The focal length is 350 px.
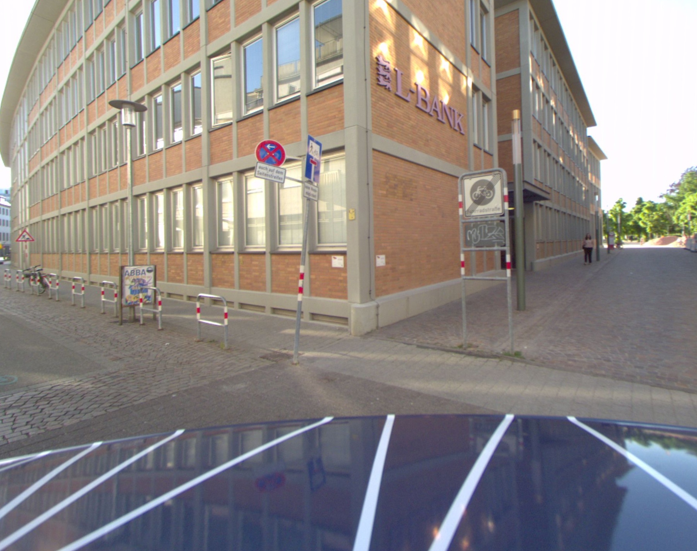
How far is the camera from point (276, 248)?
26.4 ft

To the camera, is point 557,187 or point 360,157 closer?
point 360,157

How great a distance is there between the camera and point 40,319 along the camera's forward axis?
10077 millimetres

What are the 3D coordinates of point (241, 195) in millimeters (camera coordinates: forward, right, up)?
(8788, -2528, 1963)

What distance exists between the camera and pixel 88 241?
54.5 feet

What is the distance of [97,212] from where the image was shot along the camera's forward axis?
51.5ft

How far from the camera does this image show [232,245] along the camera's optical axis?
29.4 ft

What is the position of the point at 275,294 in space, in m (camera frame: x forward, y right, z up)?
(8.06, -1.53, -0.38)

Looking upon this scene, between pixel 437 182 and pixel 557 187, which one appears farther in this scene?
pixel 557 187

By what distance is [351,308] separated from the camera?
6.49 metres

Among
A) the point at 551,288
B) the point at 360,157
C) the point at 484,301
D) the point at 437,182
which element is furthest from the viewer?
the point at 551,288

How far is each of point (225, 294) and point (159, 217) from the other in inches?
180

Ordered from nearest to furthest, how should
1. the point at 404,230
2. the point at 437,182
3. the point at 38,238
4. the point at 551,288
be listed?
the point at 404,230, the point at 437,182, the point at 551,288, the point at 38,238

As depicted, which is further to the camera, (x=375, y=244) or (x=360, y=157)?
(x=375, y=244)

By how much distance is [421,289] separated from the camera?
8.16 m

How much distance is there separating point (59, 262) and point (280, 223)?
18.3 meters

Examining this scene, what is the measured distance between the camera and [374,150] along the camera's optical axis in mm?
6473

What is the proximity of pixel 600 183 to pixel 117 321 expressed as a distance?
53993 millimetres

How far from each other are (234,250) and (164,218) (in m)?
3.93

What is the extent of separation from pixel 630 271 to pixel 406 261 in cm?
1396

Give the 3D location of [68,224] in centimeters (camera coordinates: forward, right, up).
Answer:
(1924, -1370, 265)

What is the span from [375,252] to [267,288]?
2767 millimetres

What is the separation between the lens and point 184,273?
422 inches
